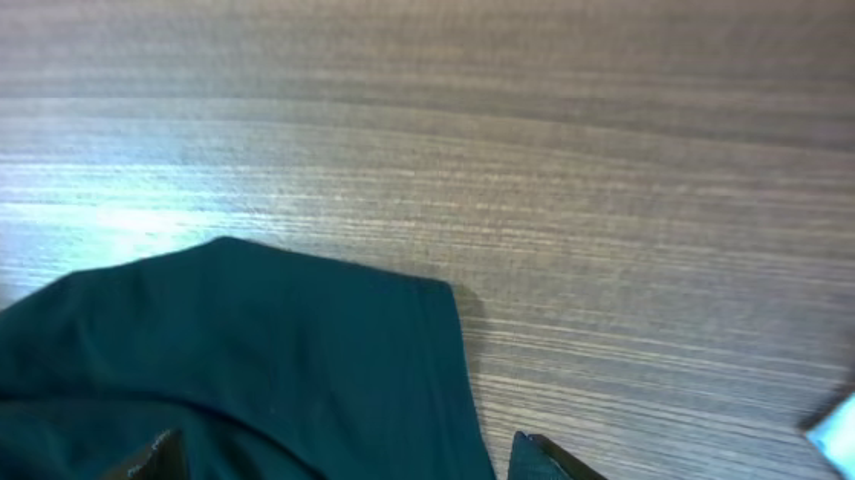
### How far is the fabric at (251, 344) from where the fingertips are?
179 mm

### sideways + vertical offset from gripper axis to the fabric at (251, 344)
59 mm left / 73 mm down

